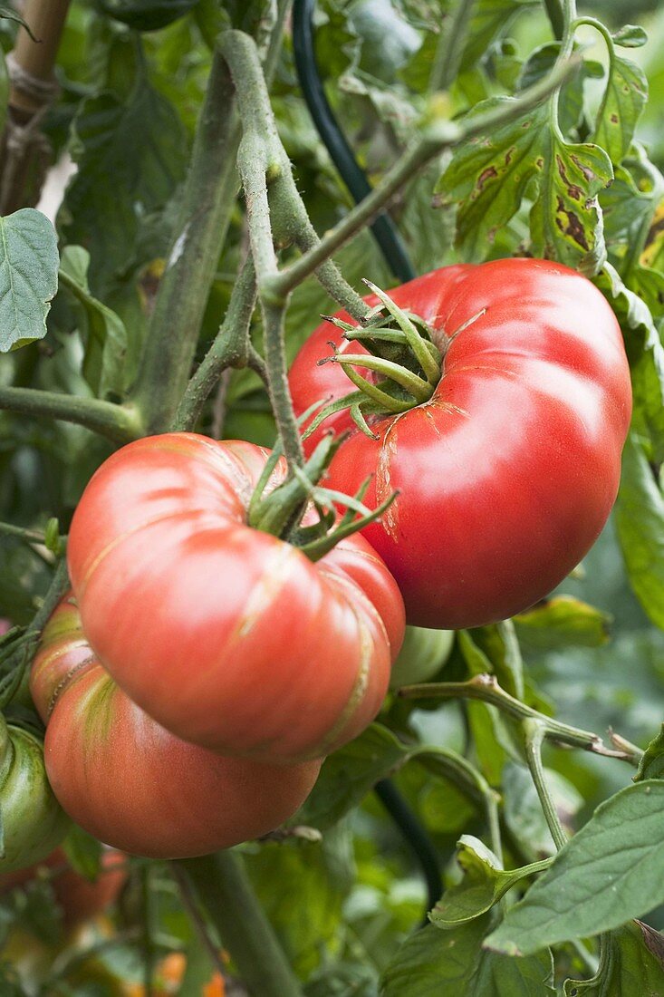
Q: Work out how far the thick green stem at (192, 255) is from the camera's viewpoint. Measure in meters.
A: 0.458 meters
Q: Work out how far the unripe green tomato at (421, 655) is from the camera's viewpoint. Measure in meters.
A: 0.482 meters
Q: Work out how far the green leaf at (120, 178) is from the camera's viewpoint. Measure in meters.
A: 0.528 meters
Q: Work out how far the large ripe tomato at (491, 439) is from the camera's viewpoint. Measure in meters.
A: 0.369 meters
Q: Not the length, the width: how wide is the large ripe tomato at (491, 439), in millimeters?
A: 95 millimeters
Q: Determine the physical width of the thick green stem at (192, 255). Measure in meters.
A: 0.014 meters
